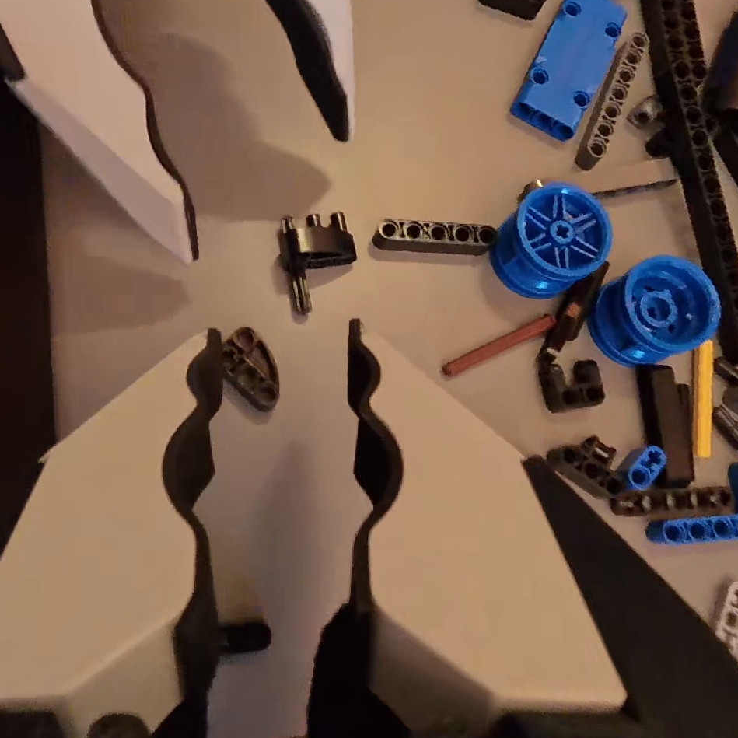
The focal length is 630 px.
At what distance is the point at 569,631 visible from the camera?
72mm

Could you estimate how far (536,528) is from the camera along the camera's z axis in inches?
3.36

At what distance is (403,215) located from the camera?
8.40 inches

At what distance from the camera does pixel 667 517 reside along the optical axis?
0.685ft

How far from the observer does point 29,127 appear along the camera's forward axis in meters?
0.180

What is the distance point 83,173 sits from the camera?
189 millimetres

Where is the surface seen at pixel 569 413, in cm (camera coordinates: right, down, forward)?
(6.2, 1.5, 21.1)

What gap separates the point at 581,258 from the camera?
0.207 meters

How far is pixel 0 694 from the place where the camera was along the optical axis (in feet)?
0.186

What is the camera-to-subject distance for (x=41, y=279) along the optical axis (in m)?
0.172

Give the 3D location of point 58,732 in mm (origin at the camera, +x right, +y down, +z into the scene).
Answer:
(-31, 36, 56)

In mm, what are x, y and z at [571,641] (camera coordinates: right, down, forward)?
(21, 30, 71)
